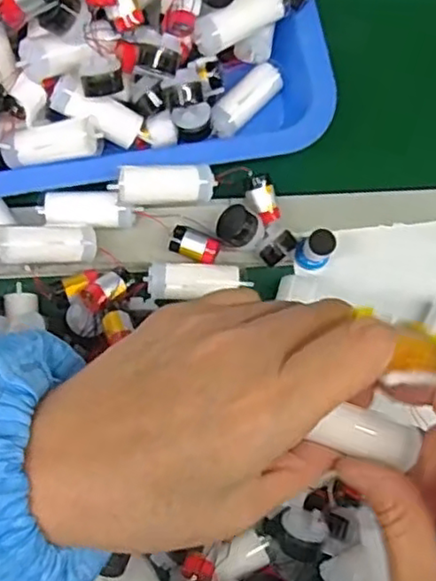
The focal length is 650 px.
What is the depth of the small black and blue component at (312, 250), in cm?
35.4
